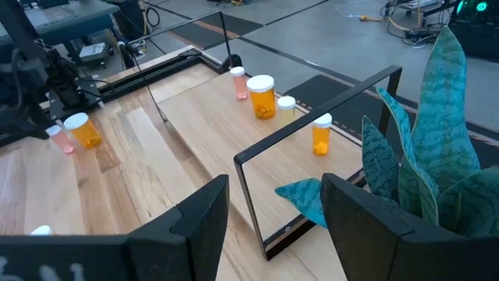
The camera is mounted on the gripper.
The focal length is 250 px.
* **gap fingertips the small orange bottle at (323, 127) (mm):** 247
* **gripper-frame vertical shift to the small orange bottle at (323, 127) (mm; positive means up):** -46
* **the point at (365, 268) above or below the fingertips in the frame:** below
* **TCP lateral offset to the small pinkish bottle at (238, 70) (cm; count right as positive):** -4
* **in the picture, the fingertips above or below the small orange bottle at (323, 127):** below
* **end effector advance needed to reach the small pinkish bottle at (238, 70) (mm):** 401
